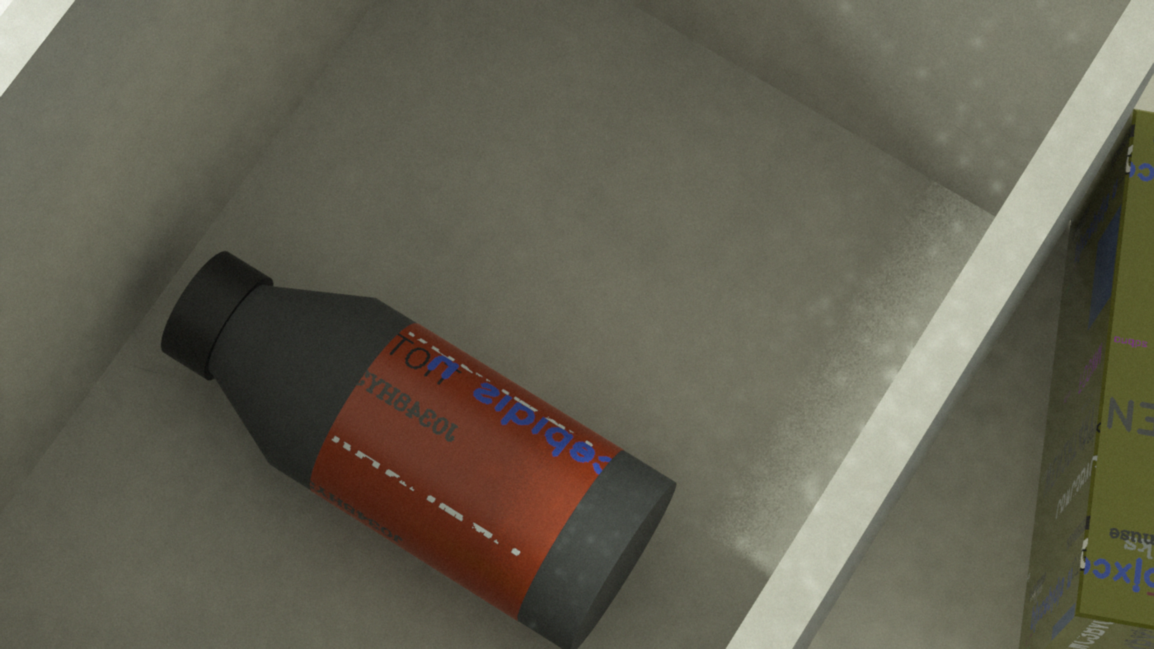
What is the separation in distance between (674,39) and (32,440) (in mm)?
201

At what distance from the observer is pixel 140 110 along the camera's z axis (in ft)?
1.981

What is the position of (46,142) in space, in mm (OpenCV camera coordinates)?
(-112, -38, 564)

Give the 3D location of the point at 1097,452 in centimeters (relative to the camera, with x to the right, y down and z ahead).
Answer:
(11.9, 2.9, 61.0)

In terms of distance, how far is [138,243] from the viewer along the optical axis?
2.143ft

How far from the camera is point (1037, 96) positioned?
63.5cm

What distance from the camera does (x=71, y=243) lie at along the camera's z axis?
61.1cm

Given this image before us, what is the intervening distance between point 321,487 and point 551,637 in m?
0.067

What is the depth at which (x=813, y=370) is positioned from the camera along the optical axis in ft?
2.264

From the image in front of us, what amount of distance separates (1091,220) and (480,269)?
0.516 feet

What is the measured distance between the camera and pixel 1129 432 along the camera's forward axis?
611mm

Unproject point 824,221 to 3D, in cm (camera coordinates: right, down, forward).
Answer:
(6.5, -2.7, 70.3)

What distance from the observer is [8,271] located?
58.5 cm

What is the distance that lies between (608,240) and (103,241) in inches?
5.49

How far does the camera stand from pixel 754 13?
684 mm

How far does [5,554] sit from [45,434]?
32 millimetres

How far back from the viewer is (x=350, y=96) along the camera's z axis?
71.1 centimetres

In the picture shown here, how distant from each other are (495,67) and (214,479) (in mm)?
135
